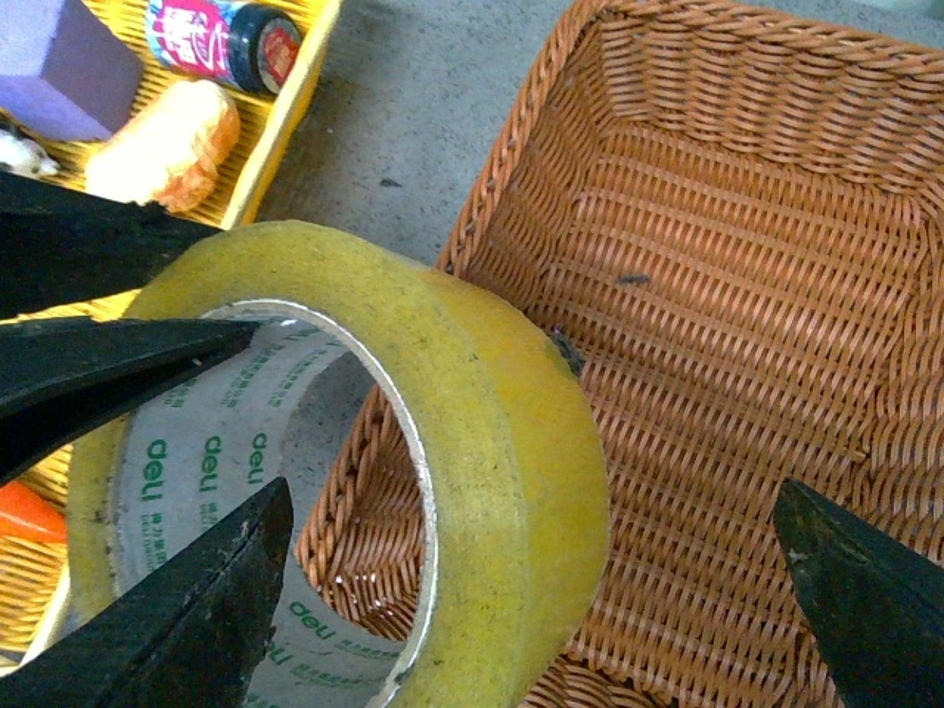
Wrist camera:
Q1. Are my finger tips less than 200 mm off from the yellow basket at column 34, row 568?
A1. nope

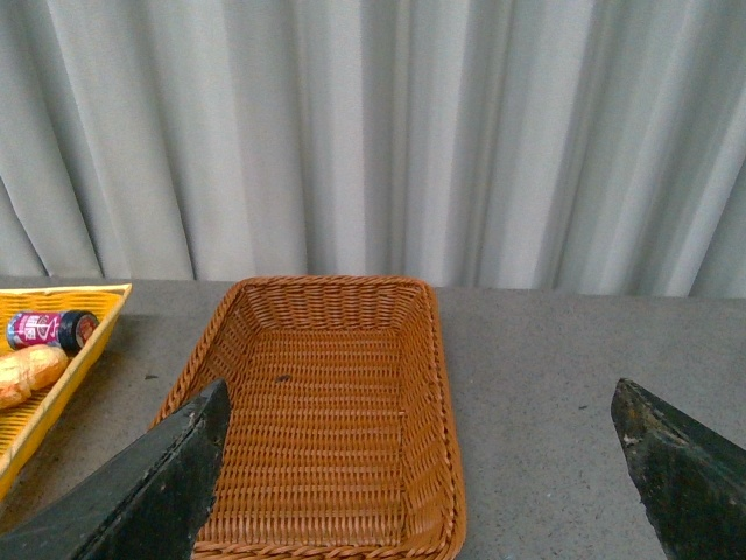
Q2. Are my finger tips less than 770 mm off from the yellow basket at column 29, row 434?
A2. yep

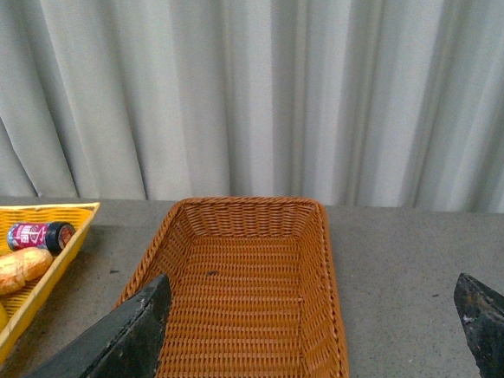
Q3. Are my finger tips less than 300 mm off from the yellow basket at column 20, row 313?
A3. nope

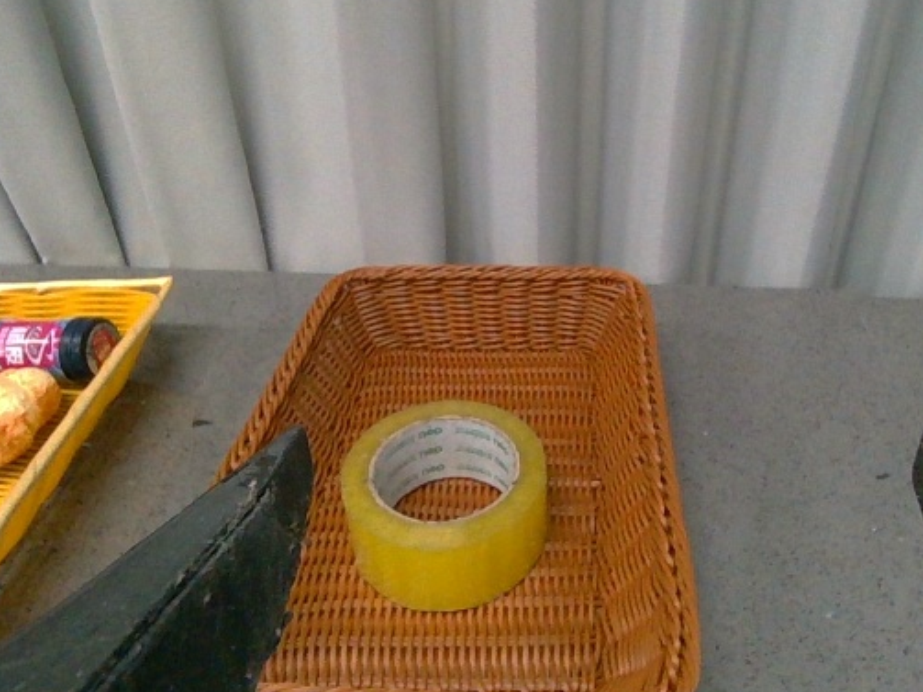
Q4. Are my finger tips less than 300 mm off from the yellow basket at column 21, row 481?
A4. nope

